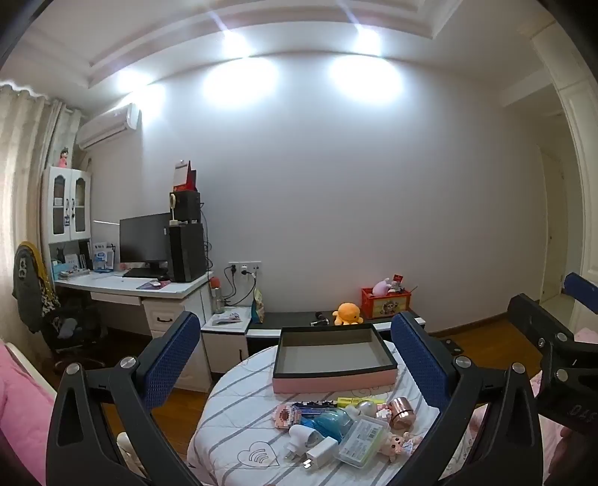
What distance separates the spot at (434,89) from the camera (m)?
1.47 metres

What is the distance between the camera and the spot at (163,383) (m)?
0.07 metres

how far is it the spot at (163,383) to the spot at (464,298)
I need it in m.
2.30 metres

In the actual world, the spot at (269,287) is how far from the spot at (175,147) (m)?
1.35 metres

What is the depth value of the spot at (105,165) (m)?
1.60 metres

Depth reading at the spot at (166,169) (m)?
1.59 metres

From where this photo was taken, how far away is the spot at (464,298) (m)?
1.65 metres

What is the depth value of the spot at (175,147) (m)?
1.58 metres

